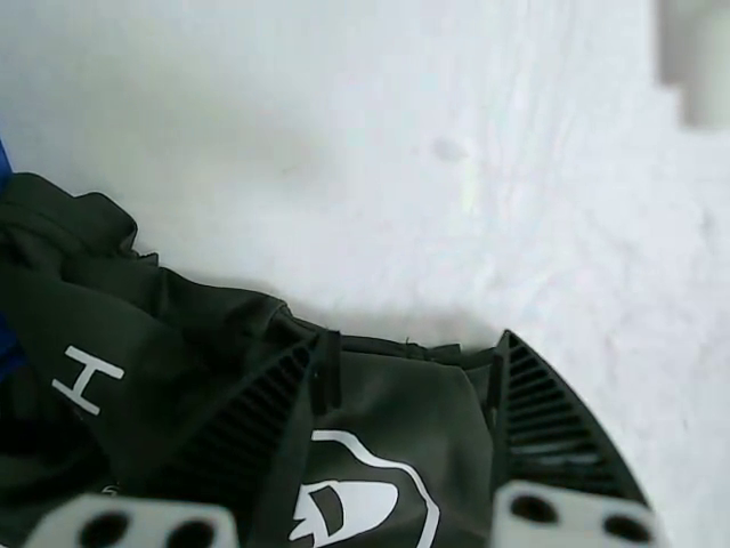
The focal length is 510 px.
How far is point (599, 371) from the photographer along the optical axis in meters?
0.204

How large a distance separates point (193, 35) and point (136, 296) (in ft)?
0.320

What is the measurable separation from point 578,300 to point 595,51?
88 millimetres

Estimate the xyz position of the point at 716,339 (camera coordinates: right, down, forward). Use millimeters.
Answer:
(134, 25, 197)

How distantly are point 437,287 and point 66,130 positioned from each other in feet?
0.508

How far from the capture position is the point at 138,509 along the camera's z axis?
0.237 feet

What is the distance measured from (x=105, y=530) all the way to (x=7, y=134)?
18.9 centimetres

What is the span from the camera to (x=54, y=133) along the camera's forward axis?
0.654ft

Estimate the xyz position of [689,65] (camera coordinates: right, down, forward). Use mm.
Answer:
(110, -70, 174)

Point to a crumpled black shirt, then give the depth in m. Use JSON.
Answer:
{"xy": [171, 354], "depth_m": 0.196}

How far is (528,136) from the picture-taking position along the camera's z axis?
184mm

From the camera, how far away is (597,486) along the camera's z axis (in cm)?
8.0

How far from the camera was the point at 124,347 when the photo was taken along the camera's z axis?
178 mm

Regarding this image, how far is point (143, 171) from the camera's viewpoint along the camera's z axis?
200mm

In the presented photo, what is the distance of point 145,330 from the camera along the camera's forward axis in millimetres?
186
